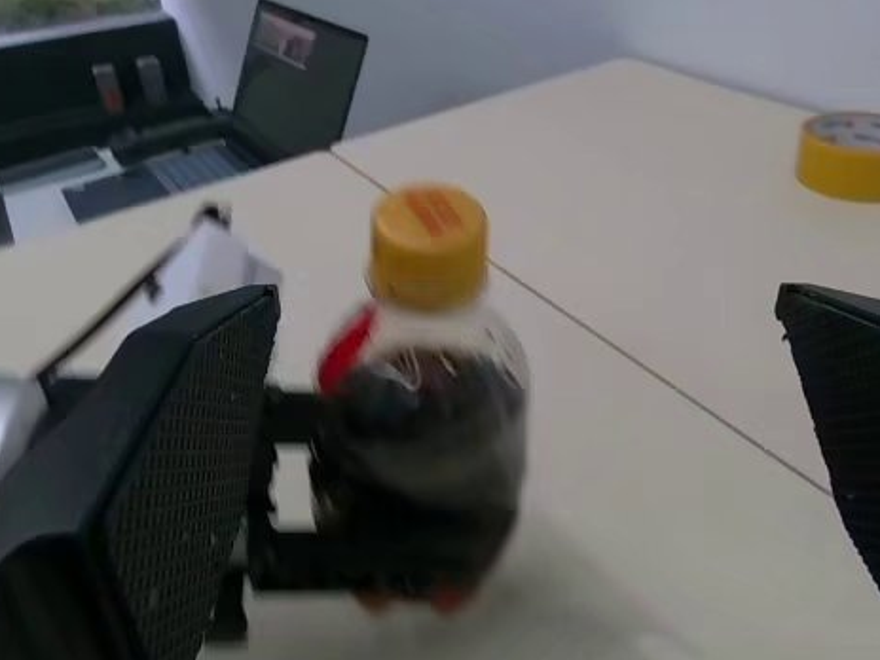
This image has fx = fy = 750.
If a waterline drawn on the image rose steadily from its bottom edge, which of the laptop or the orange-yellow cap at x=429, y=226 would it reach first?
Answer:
the orange-yellow cap
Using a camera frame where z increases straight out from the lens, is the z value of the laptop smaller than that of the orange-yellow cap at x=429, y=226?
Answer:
no
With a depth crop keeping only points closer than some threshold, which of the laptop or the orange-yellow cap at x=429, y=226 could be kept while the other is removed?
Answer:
the orange-yellow cap
